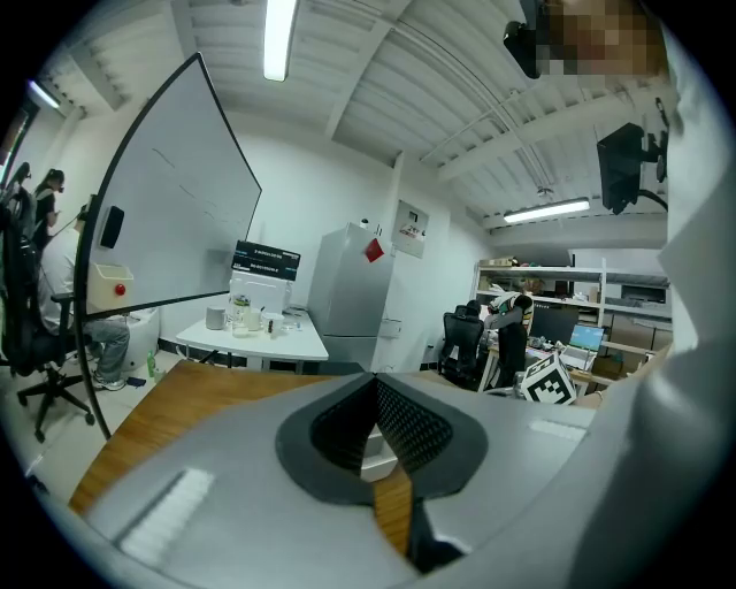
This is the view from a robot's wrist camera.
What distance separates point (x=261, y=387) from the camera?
15.9 in

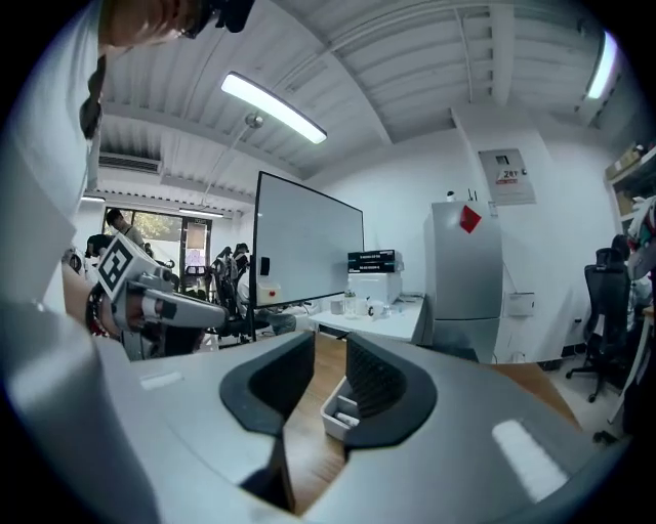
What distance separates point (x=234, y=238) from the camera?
168.7 in

